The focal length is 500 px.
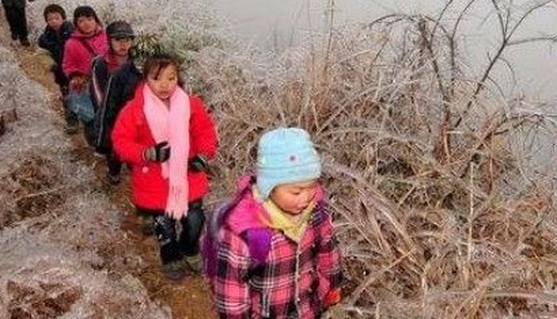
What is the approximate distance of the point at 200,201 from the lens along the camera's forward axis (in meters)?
3.11

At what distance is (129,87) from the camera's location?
334 centimetres

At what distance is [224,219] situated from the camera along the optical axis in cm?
211

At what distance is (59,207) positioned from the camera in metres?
3.43

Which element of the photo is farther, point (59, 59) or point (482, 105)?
point (59, 59)

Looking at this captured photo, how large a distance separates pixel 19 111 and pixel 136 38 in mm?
1690

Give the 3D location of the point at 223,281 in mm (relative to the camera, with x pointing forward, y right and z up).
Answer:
(2048, -229, -480)

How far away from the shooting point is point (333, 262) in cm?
235

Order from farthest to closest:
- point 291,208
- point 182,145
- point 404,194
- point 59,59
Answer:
point 59,59, point 404,194, point 182,145, point 291,208

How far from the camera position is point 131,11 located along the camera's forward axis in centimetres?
922

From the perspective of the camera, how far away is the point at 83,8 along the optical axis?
13.8 feet

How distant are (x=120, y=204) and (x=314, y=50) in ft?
6.99

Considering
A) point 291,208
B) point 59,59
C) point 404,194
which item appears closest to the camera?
point 291,208

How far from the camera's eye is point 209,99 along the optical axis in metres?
5.35

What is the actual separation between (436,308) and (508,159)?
153cm

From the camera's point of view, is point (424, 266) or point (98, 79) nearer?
point (424, 266)

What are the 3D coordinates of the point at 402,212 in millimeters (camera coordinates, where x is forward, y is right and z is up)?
(3259, 752, -311)

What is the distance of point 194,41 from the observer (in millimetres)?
7116

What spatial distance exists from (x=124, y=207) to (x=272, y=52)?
2.90 metres

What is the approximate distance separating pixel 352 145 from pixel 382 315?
4.81 ft

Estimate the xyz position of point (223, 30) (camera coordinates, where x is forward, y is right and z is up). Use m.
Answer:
(8.39, -0.97, 2.25)

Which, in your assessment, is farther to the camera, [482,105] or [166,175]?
[482,105]

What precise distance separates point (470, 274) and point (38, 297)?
7.25 ft
